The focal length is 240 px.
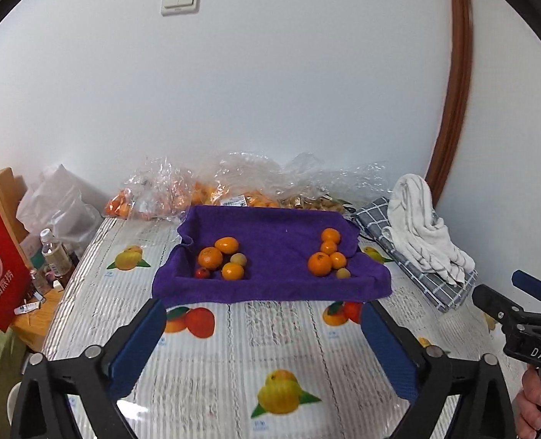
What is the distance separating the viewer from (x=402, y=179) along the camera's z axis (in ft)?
1.689

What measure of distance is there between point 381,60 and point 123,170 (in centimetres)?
75.2

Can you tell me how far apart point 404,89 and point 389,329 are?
2.256 feet

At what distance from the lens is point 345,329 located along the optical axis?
31.4 centimetres

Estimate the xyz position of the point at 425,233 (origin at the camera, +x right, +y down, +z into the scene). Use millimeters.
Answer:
(323, 25, 415)

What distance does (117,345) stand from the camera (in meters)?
0.062

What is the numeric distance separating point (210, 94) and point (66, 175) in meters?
0.404

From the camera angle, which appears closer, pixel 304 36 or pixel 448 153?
pixel 304 36

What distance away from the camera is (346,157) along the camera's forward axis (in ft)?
2.015

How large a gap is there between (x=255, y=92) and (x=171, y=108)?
204mm

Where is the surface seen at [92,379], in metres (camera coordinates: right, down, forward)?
(-0.054, 0.048, 0.043)

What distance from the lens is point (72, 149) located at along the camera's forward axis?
1.552 feet

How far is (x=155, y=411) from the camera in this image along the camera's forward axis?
17.8 centimetres

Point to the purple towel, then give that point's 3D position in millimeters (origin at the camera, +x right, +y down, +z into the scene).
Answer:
(271, 287), at (2, 99, 336)

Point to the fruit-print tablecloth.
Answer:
(229, 356)

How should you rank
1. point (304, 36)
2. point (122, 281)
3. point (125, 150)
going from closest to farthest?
point (122, 281) < point (304, 36) < point (125, 150)

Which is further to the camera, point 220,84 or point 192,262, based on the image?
point 220,84

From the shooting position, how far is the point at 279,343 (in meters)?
0.288

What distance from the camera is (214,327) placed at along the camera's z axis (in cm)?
29.7
